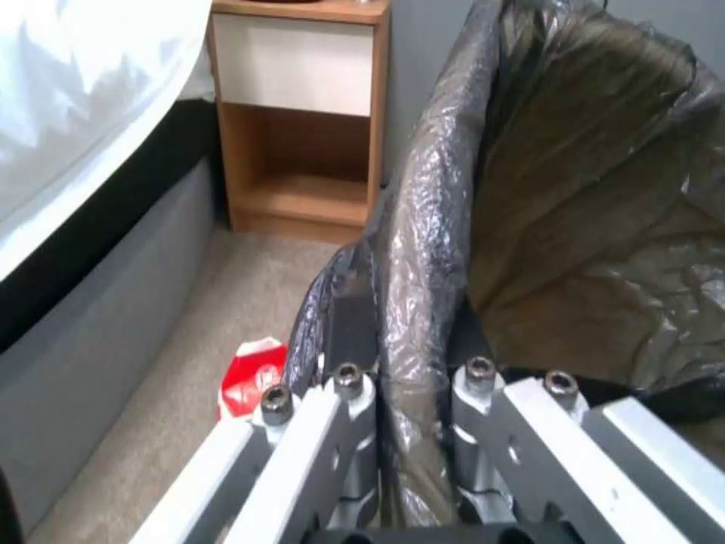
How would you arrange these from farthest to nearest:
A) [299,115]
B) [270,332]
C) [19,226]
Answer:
[299,115] > [270,332] > [19,226]

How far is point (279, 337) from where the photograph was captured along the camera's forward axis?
2.503ft

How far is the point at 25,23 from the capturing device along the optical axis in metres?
0.36

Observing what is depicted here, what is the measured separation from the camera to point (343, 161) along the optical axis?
1.21 metres

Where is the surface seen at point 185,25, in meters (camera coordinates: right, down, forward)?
(-0.279, -0.296, 0.579)

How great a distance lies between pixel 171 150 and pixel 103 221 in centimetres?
21.3

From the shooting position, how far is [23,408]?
413 mm

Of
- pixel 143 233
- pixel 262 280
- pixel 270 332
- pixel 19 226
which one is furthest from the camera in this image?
pixel 262 280

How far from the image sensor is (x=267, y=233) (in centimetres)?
101.9

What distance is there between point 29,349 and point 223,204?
684mm

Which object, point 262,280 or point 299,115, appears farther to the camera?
point 299,115

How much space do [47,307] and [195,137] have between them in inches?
17.31

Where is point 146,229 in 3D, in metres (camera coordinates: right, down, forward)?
(-0.369, -0.058, 0.629)

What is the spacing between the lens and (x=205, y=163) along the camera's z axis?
881mm

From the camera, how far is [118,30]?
1.565 ft

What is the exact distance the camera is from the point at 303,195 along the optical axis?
1.07m

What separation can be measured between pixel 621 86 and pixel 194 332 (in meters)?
0.76

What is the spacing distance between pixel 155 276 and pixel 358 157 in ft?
2.35

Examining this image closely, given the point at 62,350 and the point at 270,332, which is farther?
the point at 270,332

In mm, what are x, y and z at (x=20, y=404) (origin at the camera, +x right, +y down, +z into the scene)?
(-383, 110, 410)

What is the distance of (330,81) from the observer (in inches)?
32.04

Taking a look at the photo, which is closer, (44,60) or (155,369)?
(44,60)

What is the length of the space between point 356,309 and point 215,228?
0.98 m
